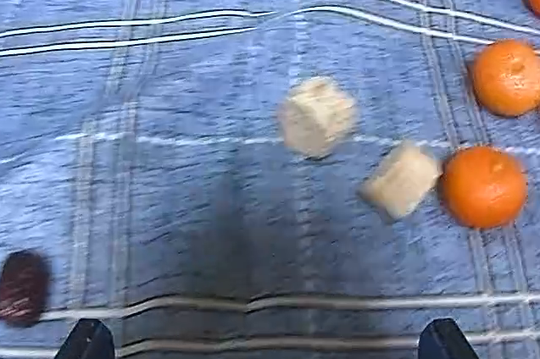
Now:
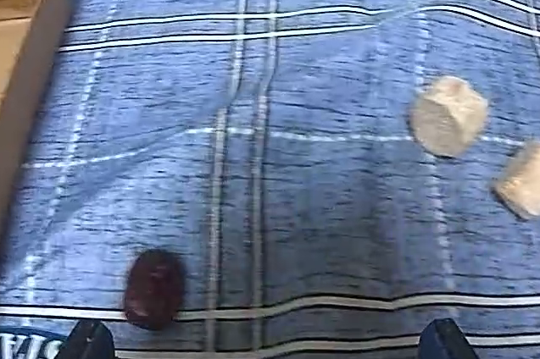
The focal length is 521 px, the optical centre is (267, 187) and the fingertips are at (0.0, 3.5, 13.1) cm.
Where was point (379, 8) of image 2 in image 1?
[263, 10]
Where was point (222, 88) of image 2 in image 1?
[99, 94]
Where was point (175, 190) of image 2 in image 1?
[45, 195]
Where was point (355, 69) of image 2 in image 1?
[226, 72]
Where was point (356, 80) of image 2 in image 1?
[226, 83]
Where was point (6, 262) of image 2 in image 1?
out of view
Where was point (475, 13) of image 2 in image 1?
[359, 12]
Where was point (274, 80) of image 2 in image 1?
[145, 86]
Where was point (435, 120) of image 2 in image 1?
[300, 121]
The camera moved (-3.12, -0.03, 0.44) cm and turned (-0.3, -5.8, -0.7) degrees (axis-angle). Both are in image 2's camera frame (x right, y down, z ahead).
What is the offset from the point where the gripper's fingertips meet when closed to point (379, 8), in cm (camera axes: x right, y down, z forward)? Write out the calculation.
Match in image 1: (263, 10)
Lens distortion: too large to triangulate
Depth by eye: about 24.6 cm
Right of the camera: about 5.6 cm
Down from the camera: about -9.0 cm
Offset = (right, down, depth) - fingertips = (5.6, -9.0, 24.6) - (0.0, 3.5, 13.1) = (5.6, -12.5, 11.5) cm
Between the fingers? no
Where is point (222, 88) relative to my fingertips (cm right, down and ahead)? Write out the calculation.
Match in image 1: (99, 94)
Lens distortion: too large to triangulate
Depth by eye: about 22.0 cm
Right of the camera = (x - centre x) * depth / focal length = (222 - 267) * 22.0 / 521 = -1.9 cm
Down from the camera = (y - centre y) * depth / focal length = (88 - 187) * 22.0 / 521 = -4.2 cm
Offset = (right, down, depth) - fingertips = (-1.9, -4.2, 22.0) - (0.0, 3.5, 13.1) = (-1.9, -7.7, 8.9) cm
Between the fingers? no
